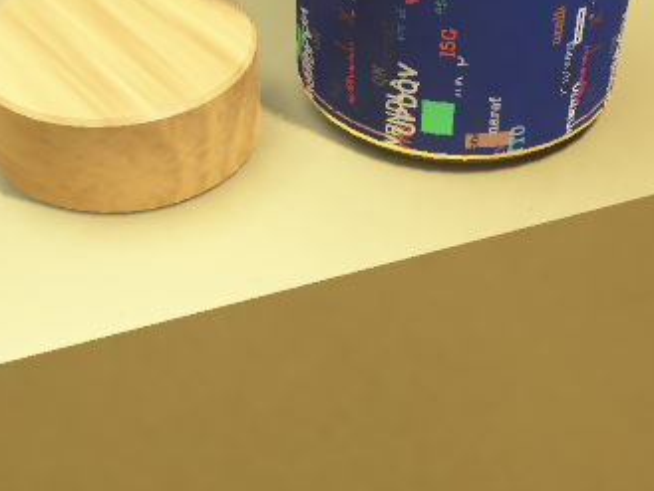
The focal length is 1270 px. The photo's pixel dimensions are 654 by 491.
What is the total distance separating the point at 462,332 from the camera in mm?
248

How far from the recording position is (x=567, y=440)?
0.286m

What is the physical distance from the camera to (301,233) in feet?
0.767

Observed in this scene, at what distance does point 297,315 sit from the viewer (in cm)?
22.8

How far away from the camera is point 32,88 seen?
0.758ft
